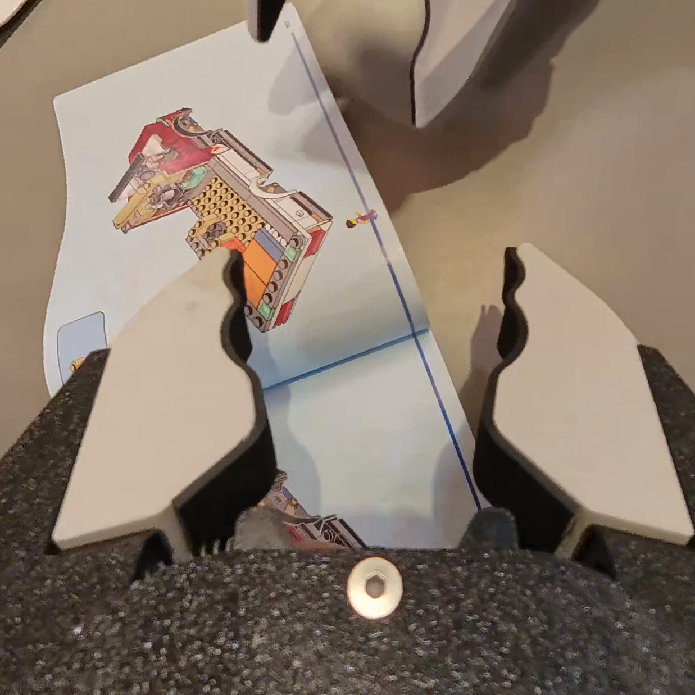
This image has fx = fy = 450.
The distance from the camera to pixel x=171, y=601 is 2.2 in.
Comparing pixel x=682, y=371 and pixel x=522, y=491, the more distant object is pixel x=682, y=371.
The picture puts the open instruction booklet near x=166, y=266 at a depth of 6.6 in.
